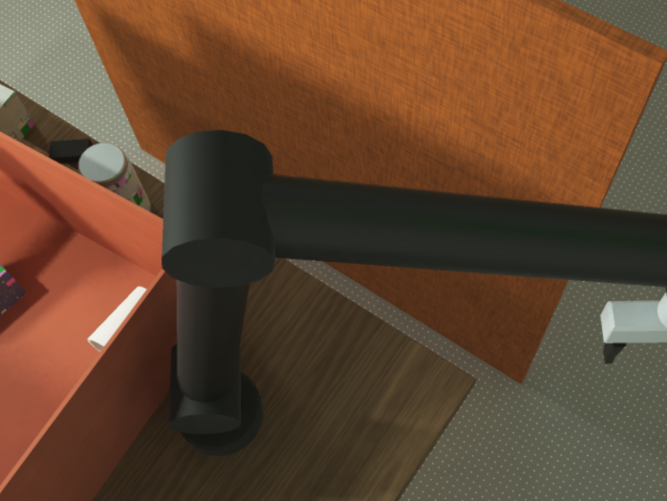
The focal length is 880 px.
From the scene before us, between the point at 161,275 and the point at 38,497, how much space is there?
26.9cm

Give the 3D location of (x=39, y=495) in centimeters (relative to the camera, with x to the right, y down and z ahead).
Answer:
(-31.4, 26.2, 94.8)

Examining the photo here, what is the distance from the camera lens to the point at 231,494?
1.074 meters

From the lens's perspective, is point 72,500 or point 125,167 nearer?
point 72,500

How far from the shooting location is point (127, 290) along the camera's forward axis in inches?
47.28

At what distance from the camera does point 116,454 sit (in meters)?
1.080

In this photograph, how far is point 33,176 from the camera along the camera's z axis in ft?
3.697

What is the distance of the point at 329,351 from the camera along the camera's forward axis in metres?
1.150

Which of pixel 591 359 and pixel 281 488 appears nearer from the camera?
pixel 281 488

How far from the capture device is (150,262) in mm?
1164

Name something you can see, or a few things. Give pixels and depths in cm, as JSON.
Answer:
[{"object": "block", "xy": [68, 150], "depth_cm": 129.1}]

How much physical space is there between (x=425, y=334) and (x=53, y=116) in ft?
3.282

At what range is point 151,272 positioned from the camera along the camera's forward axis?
120.7 cm

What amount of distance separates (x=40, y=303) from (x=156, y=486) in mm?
303

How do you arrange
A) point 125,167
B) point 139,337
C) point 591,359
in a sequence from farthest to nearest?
point 591,359 → point 125,167 → point 139,337

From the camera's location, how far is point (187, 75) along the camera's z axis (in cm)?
173.8

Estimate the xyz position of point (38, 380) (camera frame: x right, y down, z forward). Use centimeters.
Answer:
(-38.2, 16.8, 115.0)

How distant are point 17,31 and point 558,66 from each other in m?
1.865
